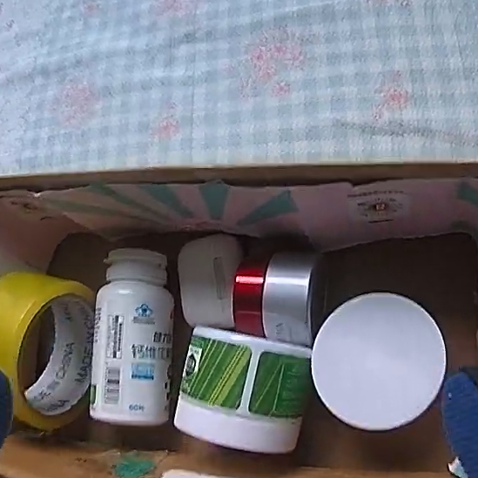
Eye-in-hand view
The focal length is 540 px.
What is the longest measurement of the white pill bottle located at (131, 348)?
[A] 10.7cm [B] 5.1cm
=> A
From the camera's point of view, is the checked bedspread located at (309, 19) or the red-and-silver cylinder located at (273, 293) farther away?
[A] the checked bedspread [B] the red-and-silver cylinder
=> A
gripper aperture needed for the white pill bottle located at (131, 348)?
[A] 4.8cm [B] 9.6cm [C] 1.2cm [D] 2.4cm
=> A
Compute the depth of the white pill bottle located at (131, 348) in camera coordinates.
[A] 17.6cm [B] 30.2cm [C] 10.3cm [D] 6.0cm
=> B
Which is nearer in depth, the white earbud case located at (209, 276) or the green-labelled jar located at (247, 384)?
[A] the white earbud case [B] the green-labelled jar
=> B
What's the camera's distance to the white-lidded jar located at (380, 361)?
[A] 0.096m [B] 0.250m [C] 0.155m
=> B
